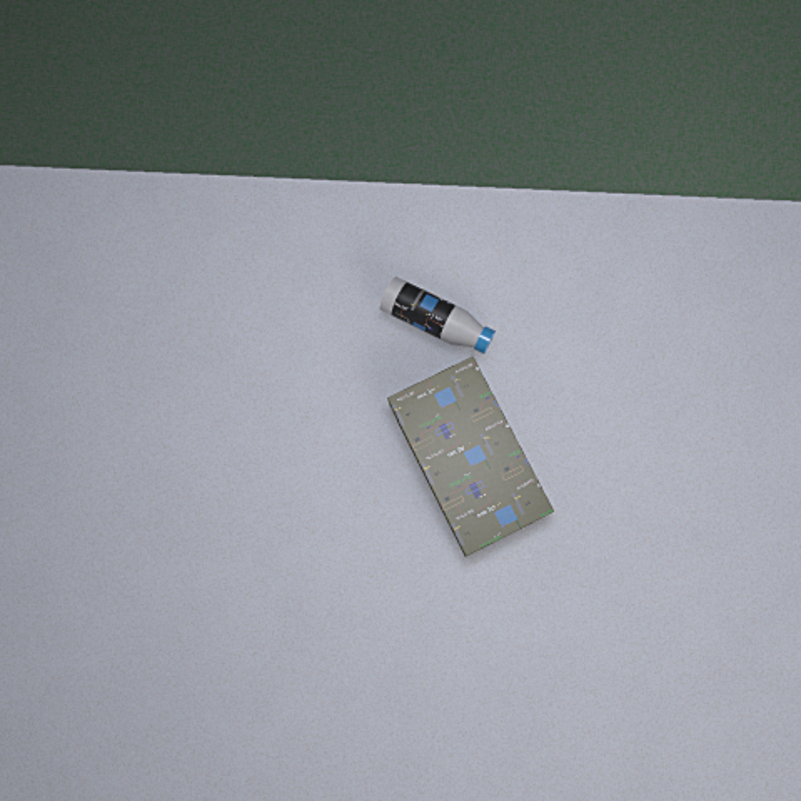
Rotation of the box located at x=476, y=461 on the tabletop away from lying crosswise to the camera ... 64 deg
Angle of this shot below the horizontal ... 78 deg
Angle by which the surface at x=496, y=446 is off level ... 0 deg
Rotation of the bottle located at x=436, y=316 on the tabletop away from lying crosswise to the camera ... 27 deg
